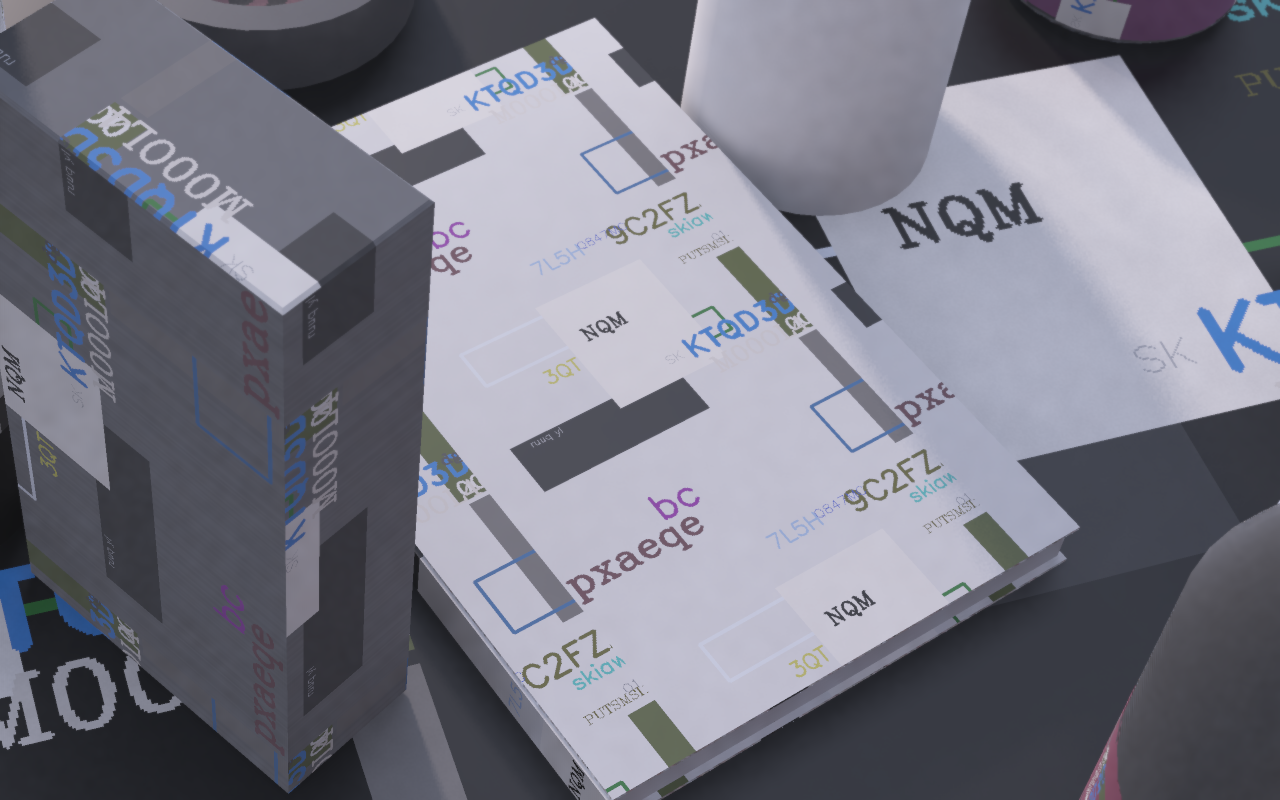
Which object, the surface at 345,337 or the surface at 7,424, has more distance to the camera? The surface at 7,424.
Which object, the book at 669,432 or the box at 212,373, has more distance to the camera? The book.
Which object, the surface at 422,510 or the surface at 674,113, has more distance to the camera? The surface at 674,113.
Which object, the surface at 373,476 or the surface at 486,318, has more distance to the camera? The surface at 486,318.
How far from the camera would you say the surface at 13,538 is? 24.2 inches.
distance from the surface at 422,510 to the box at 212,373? 5.7 inches.
